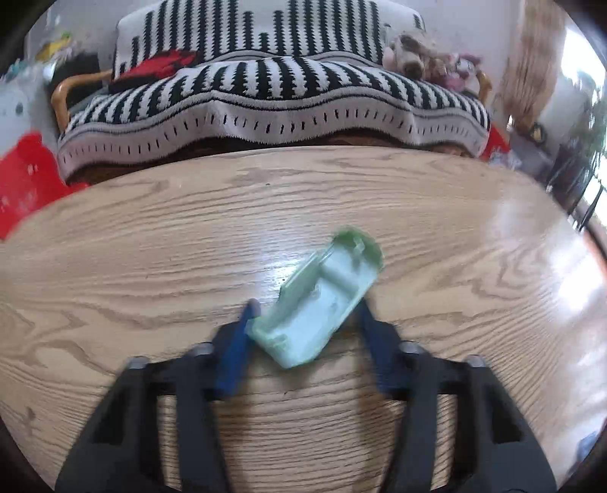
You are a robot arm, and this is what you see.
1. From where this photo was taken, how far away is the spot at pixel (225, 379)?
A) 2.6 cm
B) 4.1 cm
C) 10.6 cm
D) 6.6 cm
D
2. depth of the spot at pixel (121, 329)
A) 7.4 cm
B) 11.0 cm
B
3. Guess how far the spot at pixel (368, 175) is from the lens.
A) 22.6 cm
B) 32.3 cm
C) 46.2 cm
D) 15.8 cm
A
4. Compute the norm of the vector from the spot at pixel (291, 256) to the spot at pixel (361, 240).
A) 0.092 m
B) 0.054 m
B
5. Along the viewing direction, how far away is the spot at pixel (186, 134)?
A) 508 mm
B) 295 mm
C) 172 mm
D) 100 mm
A
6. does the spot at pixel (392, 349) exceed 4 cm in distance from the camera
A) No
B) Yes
B
